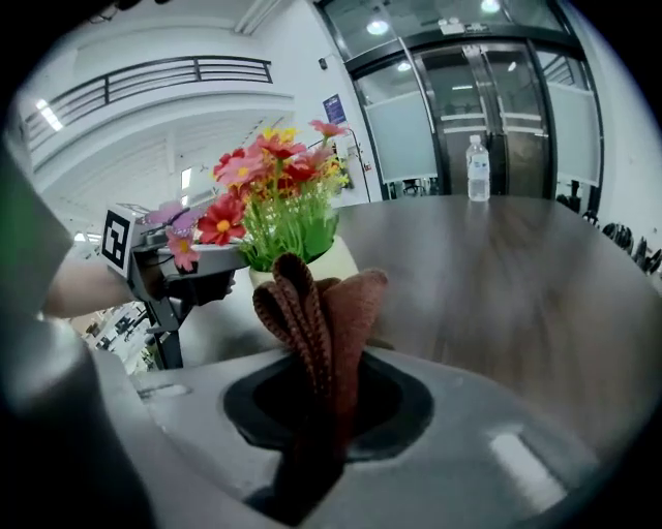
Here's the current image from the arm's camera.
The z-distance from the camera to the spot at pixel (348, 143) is 181.3 cm.
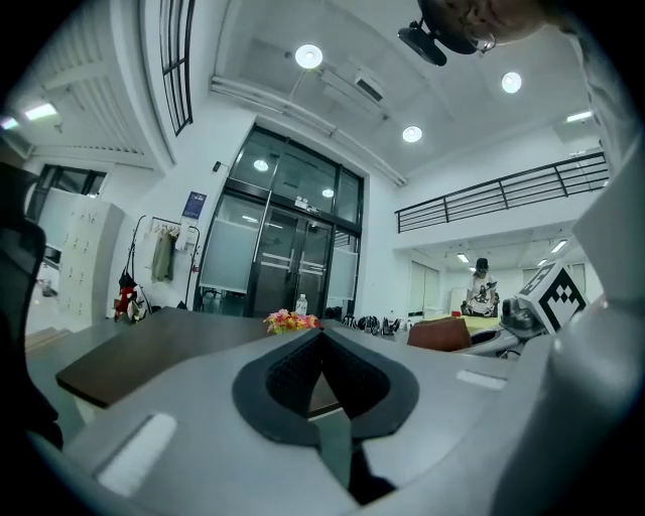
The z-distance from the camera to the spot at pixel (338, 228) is 367.8 cm.
